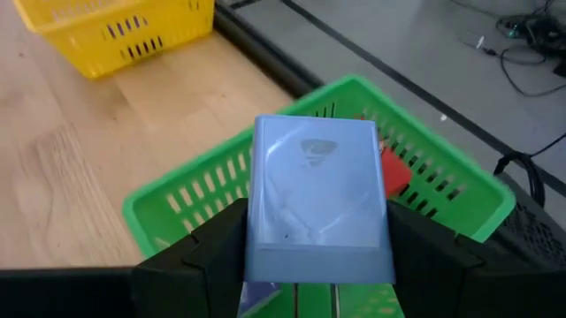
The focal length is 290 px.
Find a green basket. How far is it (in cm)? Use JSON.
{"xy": [453, 193], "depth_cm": 14.9}
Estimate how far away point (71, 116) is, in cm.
22.5
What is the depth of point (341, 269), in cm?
7.9
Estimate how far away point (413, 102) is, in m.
1.423
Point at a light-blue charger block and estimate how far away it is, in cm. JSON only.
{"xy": [317, 242], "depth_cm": 8.0}
